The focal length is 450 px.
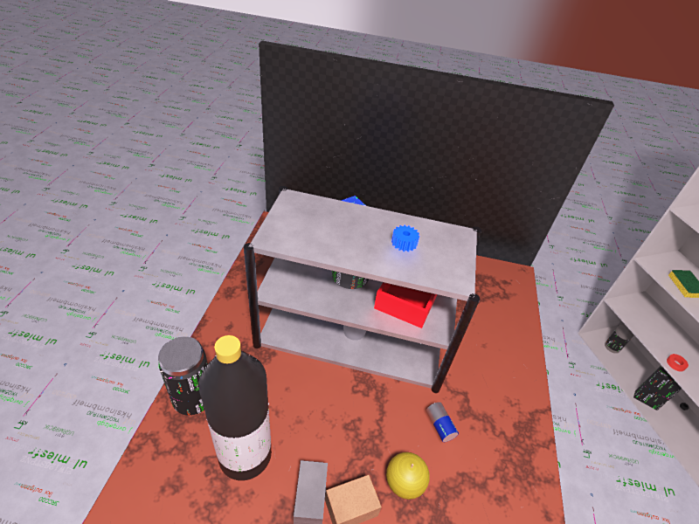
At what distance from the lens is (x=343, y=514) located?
67.3 centimetres

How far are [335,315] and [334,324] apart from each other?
0.15 meters

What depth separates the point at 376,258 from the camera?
29.22 inches

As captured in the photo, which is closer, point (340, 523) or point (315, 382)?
point (340, 523)

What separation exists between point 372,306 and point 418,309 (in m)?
0.09

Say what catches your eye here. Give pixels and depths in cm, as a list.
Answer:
- block (310, 492): 69.0 cm
- gear (405, 237): 75.2 cm
- box (353, 501): 68.7 cm
- battery (442, 422): 80.5 cm

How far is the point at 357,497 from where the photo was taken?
69.2cm

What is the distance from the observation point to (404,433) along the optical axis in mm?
817

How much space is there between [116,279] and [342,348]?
1.51m

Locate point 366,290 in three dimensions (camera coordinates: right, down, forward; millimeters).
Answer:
(32, 54, 866)

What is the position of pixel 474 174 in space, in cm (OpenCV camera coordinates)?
(29.6, -20.9, 108.2)

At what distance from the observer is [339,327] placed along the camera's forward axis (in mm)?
960

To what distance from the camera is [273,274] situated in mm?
874

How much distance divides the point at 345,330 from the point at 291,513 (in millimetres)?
347

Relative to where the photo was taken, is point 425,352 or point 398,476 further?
point 425,352

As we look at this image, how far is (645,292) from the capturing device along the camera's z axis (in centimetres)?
192.7

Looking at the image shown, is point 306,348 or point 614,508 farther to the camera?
point 614,508

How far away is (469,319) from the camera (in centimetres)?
72.2
